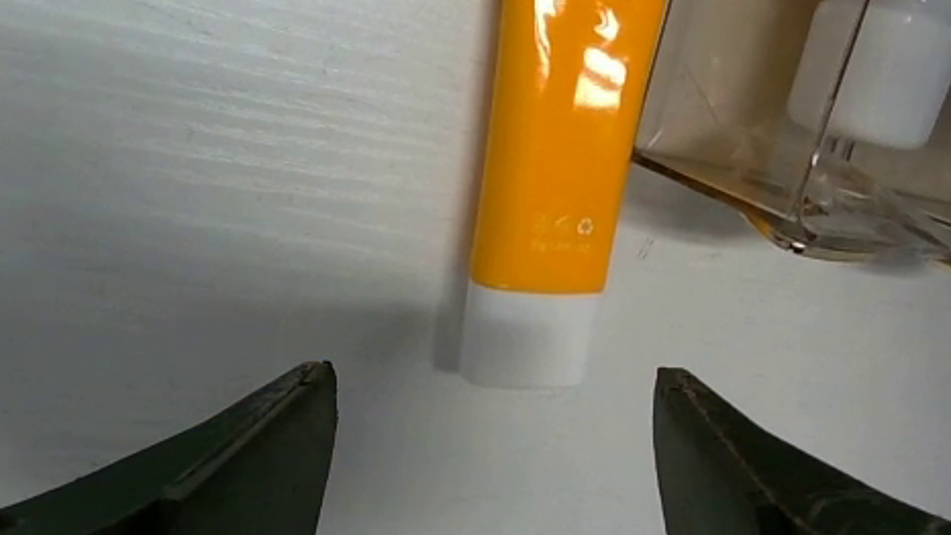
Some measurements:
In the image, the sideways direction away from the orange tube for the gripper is left.
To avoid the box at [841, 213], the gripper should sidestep left.
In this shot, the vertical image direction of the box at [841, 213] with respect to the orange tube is down.
